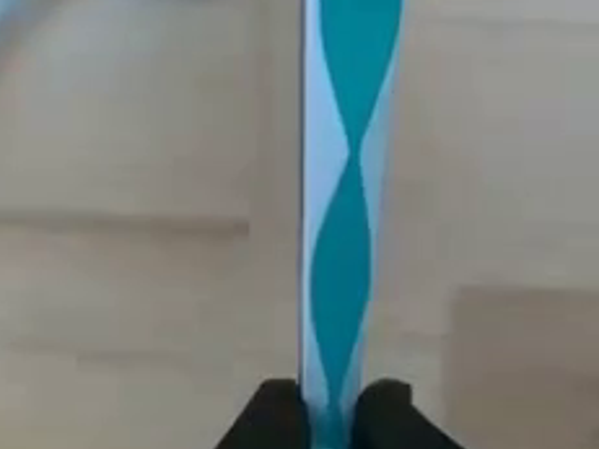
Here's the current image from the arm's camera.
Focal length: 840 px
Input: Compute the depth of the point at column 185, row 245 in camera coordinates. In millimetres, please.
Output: 126 mm
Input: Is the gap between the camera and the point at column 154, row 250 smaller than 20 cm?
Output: Yes
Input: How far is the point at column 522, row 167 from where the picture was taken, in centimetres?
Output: 12.3 cm
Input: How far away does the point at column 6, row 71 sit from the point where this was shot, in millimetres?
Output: 118 mm
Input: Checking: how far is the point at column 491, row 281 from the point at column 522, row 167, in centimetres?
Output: 1.7 cm
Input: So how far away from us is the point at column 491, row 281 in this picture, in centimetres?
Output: 12.7 cm
